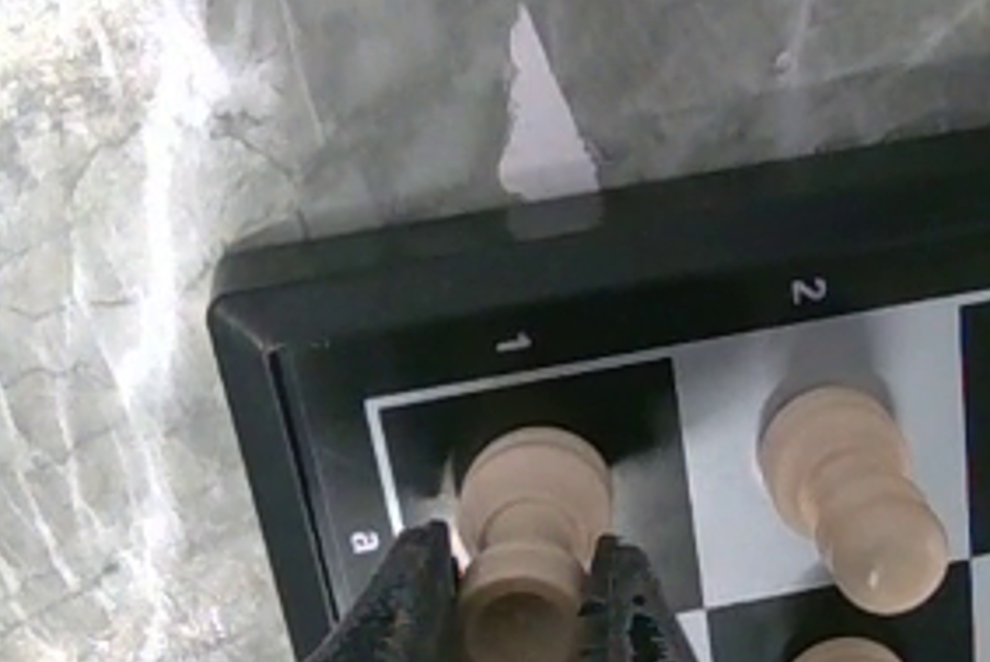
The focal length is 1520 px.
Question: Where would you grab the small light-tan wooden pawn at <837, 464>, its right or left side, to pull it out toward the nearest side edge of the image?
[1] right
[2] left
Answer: 1

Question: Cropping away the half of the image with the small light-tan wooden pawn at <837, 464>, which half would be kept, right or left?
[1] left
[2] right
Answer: 1

